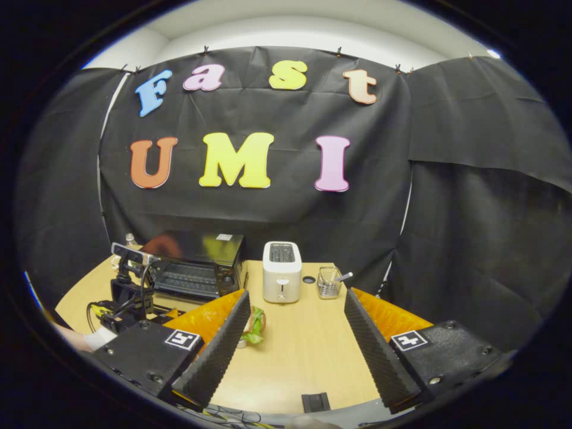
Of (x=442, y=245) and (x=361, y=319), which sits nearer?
(x=361, y=319)

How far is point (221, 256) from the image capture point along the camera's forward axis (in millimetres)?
493

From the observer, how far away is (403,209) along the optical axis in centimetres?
84.5

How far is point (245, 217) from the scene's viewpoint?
2.819 feet

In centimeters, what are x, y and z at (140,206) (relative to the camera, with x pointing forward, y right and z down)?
(79.6, -76.9, -5.4)

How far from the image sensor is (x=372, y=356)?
6.5 cm

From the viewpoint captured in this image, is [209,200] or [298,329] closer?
[298,329]

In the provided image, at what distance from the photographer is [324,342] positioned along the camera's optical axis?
0.392 metres

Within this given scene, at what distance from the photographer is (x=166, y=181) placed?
0.794m

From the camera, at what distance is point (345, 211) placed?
0.863m

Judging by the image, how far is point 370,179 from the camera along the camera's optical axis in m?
0.842

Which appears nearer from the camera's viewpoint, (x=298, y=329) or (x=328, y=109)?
(x=298, y=329)

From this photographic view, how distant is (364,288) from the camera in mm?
947

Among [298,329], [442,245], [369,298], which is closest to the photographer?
[369,298]

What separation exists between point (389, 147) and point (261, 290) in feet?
3.082

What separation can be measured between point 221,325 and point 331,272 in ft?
1.968

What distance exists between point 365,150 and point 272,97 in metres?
0.546

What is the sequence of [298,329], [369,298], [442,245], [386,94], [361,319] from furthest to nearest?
[386,94]
[442,245]
[298,329]
[369,298]
[361,319]

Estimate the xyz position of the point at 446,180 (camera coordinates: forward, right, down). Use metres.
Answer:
(0.566, 0.657, -0.164)

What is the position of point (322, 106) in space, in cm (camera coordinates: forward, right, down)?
(79.0, 17.4, -60.2)

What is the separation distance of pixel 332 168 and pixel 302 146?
0.178m

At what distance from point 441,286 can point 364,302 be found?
0.751m

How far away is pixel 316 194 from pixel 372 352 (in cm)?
80.6
